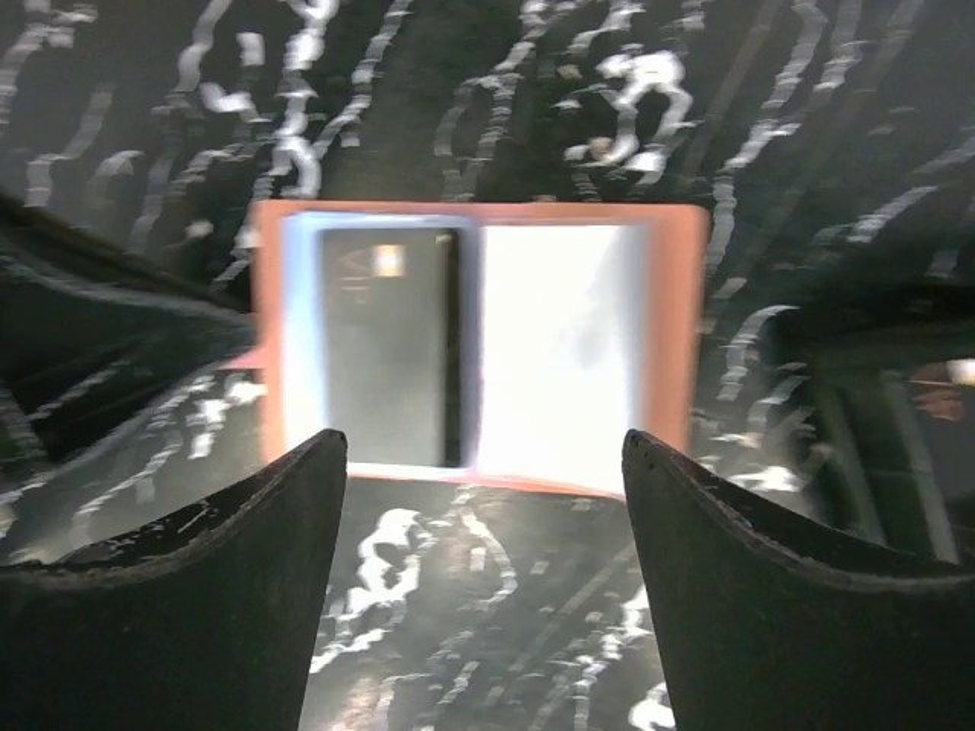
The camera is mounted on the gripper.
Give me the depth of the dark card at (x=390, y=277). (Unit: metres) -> Approximately 0.213 m
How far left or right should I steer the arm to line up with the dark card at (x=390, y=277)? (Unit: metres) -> 0.035 m to the left
